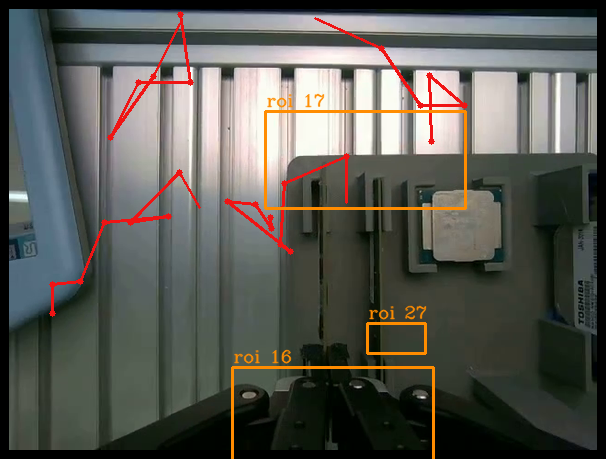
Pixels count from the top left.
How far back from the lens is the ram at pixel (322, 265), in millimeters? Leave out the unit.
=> 229
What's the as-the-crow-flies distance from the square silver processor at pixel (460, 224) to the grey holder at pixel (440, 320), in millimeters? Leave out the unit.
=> 63
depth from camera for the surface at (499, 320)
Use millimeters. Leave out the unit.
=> 232
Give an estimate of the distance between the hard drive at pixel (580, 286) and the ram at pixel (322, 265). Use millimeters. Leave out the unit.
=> 148
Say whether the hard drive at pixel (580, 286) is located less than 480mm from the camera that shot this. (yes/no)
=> Yes.
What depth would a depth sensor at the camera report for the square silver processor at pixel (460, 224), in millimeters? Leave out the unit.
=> 218
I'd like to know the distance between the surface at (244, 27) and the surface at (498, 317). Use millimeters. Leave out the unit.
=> 252
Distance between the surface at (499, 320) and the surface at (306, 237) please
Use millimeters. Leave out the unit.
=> 136
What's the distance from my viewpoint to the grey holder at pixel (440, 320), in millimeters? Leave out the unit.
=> 231
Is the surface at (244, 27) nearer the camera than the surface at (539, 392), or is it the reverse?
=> surface at (539, 392)
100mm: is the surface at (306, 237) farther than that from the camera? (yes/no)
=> Yes.
